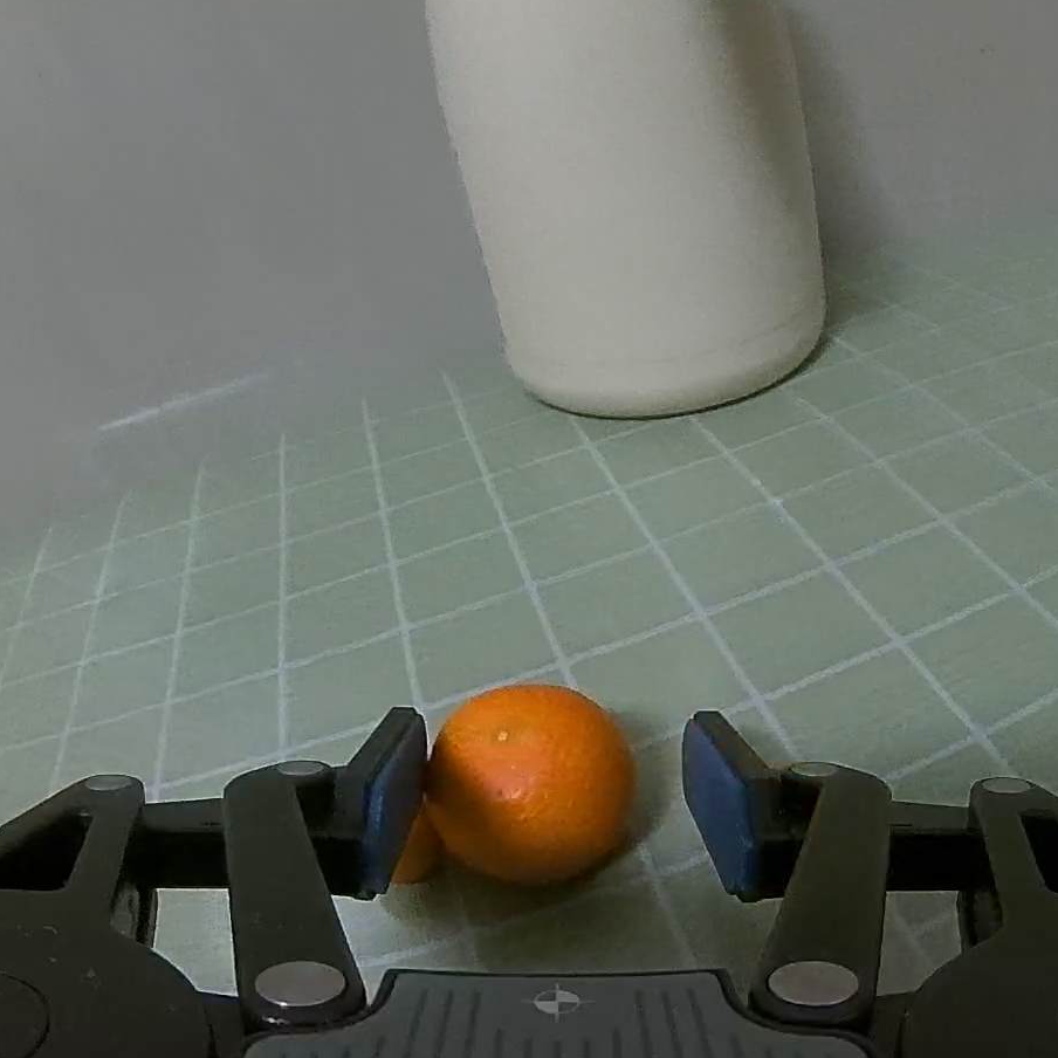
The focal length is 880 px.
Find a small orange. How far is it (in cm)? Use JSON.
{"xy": [529, 787], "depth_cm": 14.5}
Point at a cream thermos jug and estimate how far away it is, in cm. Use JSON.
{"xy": [606, 32], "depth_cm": 23.3}
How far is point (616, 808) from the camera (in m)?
0.150
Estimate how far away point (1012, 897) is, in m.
0.069
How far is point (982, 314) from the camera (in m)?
0.328
